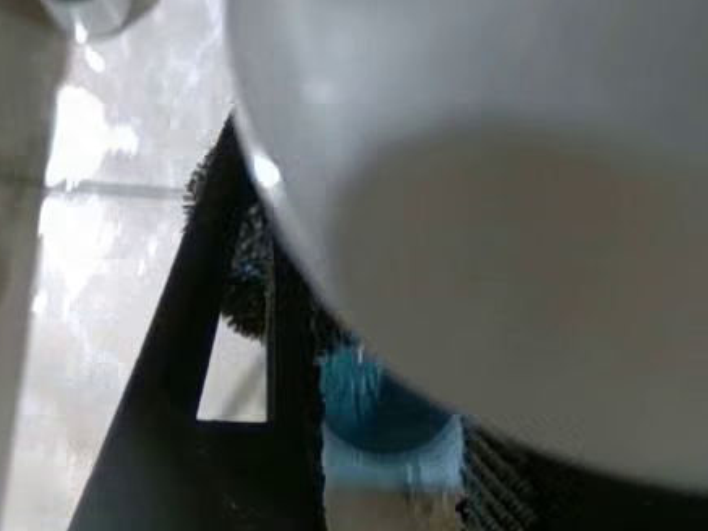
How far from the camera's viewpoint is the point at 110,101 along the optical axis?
27.19 inches

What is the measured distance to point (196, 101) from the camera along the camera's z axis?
700 millimetres

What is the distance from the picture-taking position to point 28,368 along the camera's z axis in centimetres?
69.0

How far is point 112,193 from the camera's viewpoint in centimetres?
69.3

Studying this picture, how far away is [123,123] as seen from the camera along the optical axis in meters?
0.693

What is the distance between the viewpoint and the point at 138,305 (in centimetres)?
70.1

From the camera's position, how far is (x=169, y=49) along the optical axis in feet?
2.283
